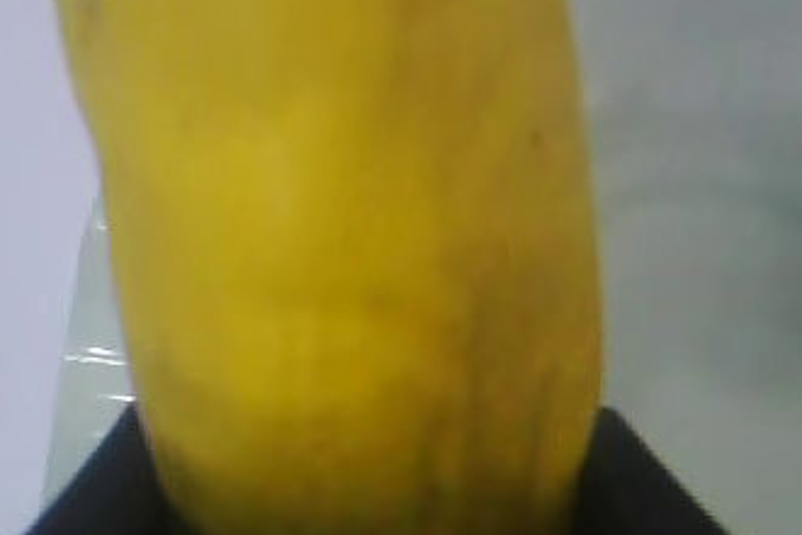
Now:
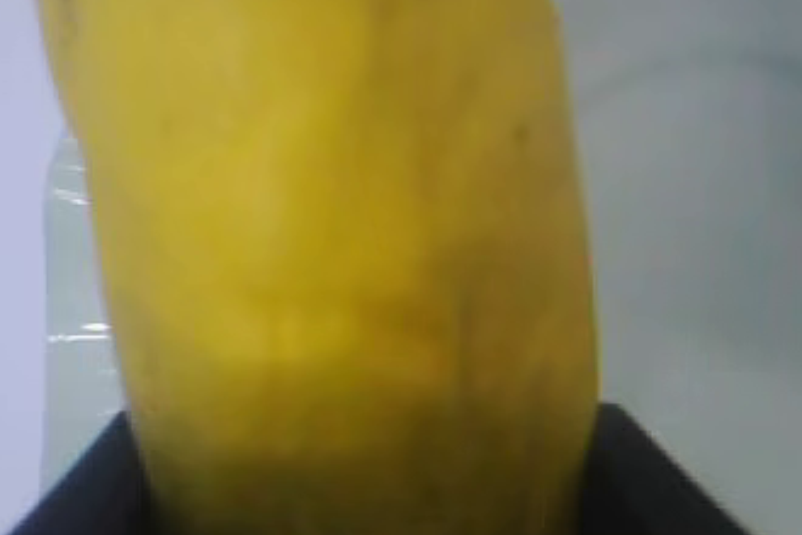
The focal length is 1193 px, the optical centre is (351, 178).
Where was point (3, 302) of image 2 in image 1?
[13, 320]
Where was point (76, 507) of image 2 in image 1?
on the gripper
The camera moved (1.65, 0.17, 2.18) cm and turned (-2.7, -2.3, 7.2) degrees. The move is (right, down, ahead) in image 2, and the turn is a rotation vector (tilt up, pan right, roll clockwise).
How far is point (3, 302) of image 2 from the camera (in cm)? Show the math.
Match in image 1: (13, 320)
Lens distortion: small
With the camera's turn undone = (13, 320) rotated by (2.7, 2.3, -7.2) degrees = (82, 300)
Disparity in x = 82 − 3 = 79 px
Pixels from centre = 82 − 351 = -269 px
Depth = (focal length × move right − pixels from centre × move ahead) ÷ disparity = (1193 × 1.65 − (-269) × 2.18) ÷ 79 = (1968.45 − (-586.42)) ÷ 79 = 2554.87 ÷ 79 = 32.3 cm
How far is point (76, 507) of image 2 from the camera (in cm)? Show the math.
Match in image 1: it moves with the camera, so can't triangulate
Depth ≈ 9.5 cm
